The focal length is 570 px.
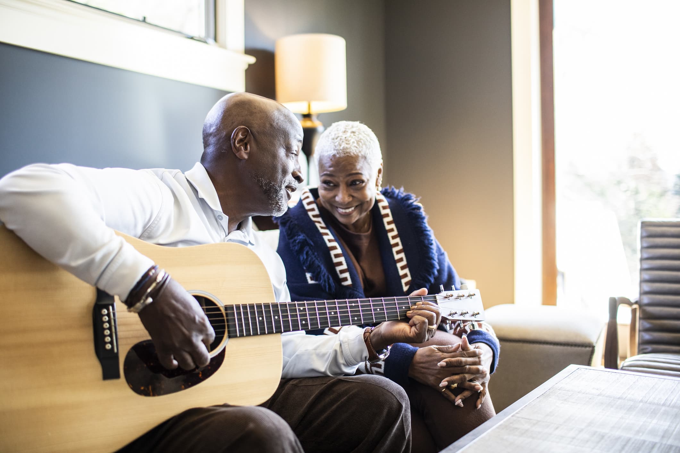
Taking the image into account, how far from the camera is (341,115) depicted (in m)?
3.49

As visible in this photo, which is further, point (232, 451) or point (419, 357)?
point (419, 357)

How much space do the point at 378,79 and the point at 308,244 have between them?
237cm

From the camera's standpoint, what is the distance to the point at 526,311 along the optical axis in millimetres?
2535

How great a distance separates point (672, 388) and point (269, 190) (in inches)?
44.1

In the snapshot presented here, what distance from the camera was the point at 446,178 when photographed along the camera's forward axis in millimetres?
3799

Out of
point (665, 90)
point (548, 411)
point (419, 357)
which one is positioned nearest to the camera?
point (548, 411)

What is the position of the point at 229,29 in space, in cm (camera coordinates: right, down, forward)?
(-51, -91, 262)

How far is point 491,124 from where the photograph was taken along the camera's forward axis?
3.61 meters

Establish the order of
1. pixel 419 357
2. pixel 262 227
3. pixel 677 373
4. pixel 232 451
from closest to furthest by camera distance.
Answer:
pixel 232 451, pixel 419 357, pixel 677 373, pixel 262 227

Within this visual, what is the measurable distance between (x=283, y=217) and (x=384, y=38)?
2.50 meters

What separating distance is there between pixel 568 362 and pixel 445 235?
5.67 ft

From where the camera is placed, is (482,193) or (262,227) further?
(482,193)

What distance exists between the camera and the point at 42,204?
94 cm

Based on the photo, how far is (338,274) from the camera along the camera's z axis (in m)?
1.85

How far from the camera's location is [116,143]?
212 cm

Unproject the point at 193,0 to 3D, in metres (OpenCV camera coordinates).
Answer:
(-0.66, -1.01, 2.54)

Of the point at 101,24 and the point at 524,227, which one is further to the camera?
the point at 524,227

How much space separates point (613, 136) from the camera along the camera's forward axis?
11.8 feet

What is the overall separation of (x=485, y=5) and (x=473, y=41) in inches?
8.9

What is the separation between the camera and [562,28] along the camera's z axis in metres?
3.66

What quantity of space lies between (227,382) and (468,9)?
10.6ft

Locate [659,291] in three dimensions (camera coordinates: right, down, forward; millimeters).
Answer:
(1466, 297, 2605)
